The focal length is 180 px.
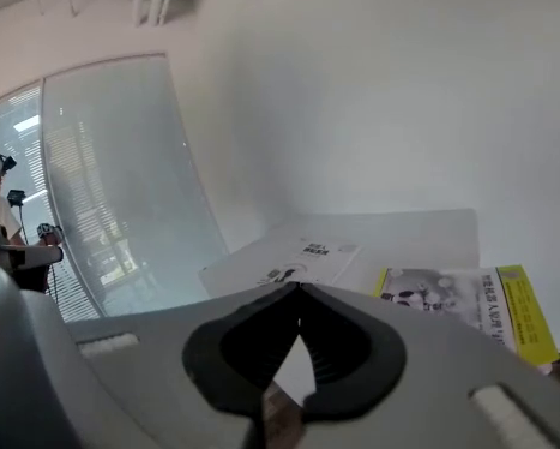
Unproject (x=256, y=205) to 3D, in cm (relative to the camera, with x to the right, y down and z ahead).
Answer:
(-15.8, -12.0, 118.2)

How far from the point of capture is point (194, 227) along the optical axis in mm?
1320

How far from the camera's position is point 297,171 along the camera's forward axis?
80.3 cm

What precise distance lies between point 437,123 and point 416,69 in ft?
0.52

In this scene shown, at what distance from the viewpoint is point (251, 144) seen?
94.9 centimetres

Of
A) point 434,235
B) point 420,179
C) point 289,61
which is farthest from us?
point 289,61

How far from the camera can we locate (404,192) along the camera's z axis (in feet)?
1.61

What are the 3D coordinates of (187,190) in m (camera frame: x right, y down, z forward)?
(-0.690, -0.238, 1.265)

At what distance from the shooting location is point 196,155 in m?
1.30

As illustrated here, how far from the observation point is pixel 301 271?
0.48 meters

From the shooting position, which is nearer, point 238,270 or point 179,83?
point 238,270

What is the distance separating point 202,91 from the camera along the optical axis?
42.07 inches

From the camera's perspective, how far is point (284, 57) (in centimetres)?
55.9

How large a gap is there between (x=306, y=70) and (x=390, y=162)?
46.9cm

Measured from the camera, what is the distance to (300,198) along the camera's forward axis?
87.3 centimetres

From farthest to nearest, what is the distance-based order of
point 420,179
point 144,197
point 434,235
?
point 144,197
point 420,179
point 434,235

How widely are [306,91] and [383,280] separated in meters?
0.68

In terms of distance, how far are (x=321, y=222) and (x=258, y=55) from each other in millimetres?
833

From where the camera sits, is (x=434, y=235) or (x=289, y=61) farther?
(x=289, y=61)

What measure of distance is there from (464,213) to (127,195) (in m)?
1.66

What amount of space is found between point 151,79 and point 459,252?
1896mm

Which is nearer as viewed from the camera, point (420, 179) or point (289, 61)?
point (420, 179)

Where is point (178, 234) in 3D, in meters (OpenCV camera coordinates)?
(-0.736, 0.088, 1.246)
